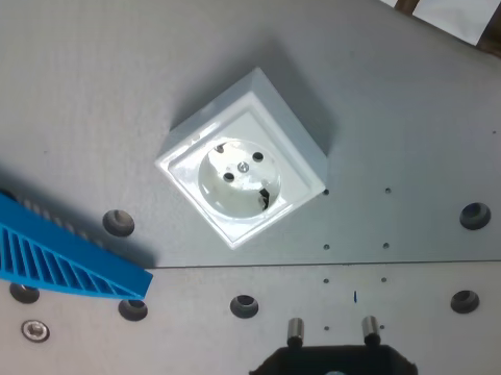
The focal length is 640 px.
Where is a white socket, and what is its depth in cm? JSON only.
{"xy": [243, 160], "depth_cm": 32.1}
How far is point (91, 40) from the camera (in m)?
0.324
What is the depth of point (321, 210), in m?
0.372
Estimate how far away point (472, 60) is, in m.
0.334
